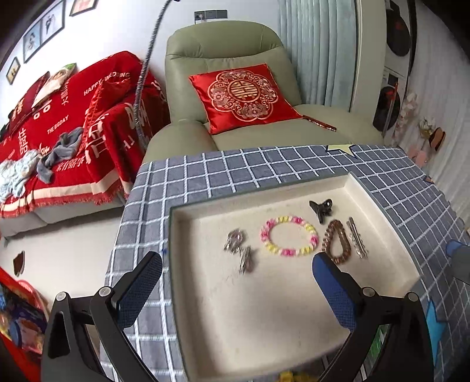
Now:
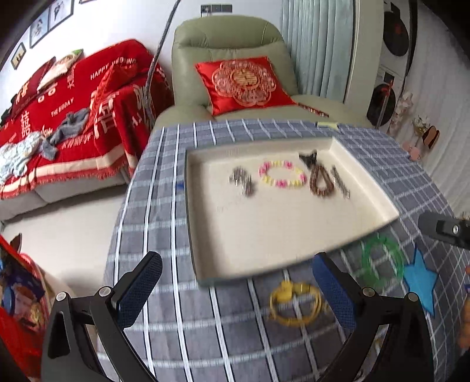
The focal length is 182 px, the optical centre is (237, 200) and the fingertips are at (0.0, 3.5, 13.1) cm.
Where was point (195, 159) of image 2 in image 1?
[184, 216]
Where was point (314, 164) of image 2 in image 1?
[328, 216]
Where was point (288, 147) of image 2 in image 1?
[296, 193]
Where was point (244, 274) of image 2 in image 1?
[244, 374]
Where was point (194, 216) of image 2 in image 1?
[183, 298]
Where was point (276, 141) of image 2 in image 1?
[282, 188]
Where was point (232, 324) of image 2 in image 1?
out of view
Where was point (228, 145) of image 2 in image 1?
[224, 198]
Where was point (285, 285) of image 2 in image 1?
[284, 375]
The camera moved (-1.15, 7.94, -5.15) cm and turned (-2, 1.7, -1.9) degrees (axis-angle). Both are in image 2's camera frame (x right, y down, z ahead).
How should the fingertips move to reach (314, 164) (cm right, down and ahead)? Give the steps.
Same point in image 1: (328, 216)
Lens distortion: too large to triangulate
Depth by eye ≈ 27.7 cm
Right of the camera ≈ 12.7 cm
Down from the camera ≈ -6.0 cm
Offset = (right, down, depth) - fingertips = (12.7, -6.0, 27.7) - (0.0, 3.5, 13.1) = (12.7, -9.5, 14.6) cm
Between the fingers? no
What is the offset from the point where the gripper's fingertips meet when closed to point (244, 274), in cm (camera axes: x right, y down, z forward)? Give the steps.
Same point in image 1: (244, 374)
Lens distortion: too large to triangulate
Depth by eye ≈ 16.3 cm
Right of the camera ≈ 0.7 cm
Down from the camera ≈ 7.0 cm
Offset = (right, down, depth) - fingertips = (0.7, 7.0, 16.3) - (0.0, 3.5, 13.1) = (0.7, 3.5, 3.2) cm
Between the fingers? no
